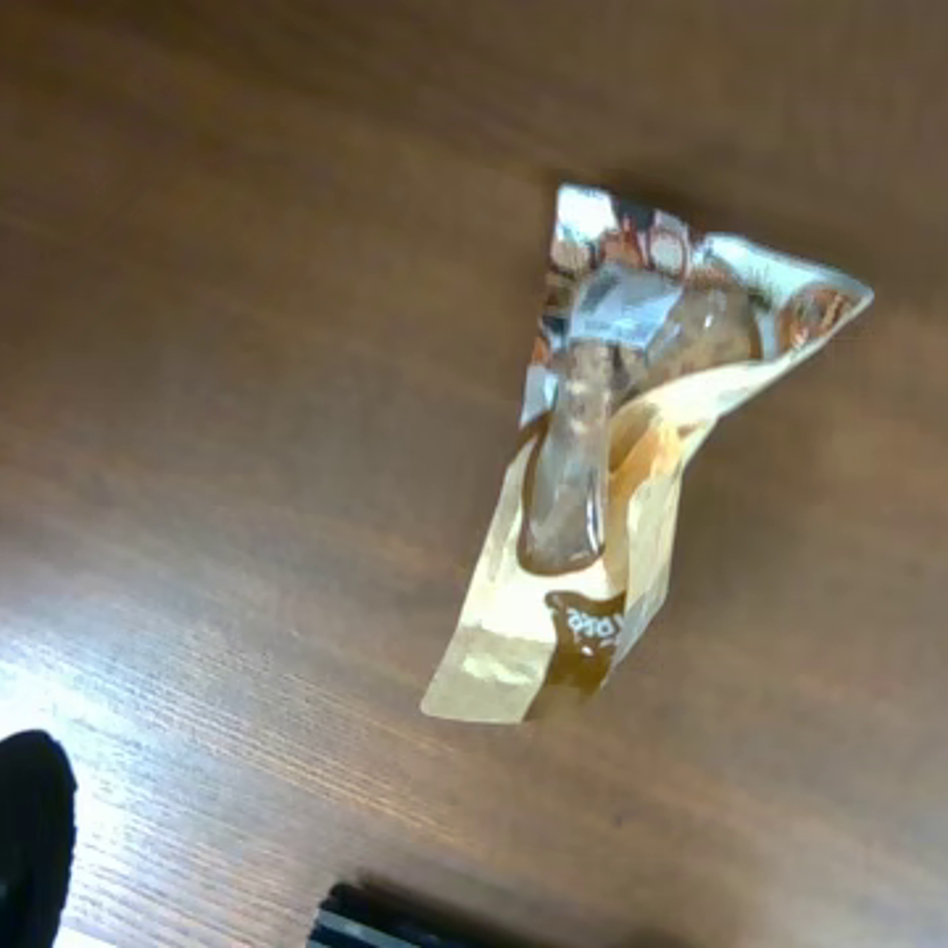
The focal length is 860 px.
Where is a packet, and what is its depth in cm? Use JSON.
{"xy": [688, 314], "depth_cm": 32.8}
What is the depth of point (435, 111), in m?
0.383
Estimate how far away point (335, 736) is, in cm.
37.3
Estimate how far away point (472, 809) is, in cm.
36.9
